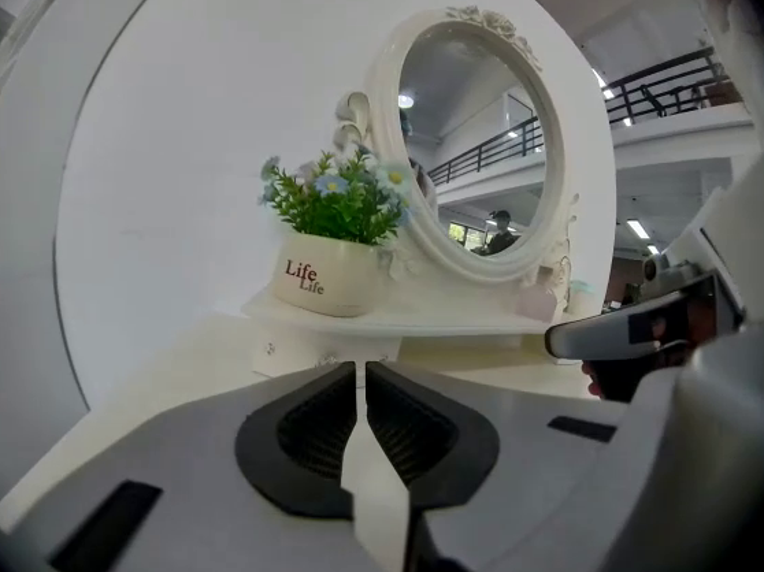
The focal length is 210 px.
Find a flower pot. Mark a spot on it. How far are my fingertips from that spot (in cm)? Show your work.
Where the fingertips would meet: at (380, 355), depth ~ 11.0 cm
Flower pot: at (327, 277), depth ~ 19.5 cm
Ahead = object depth - fingertip depth = 19.5 - 11.0 = 8.5 cm
Right of the fingertips ~ -4.5 cm
Down from the fingertips ~ -3.8 cm
Total distance = sqrt(ahead**2 + right**2 + down**2) = sqrt(8.5**2 + (-4.5)**2 + (-3.8)**2) = 10.3 cm
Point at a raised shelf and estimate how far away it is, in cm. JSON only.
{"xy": [411, 319], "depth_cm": 23.8}
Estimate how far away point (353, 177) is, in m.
0.183
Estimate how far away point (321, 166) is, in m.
0.192
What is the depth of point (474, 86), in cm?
34.1
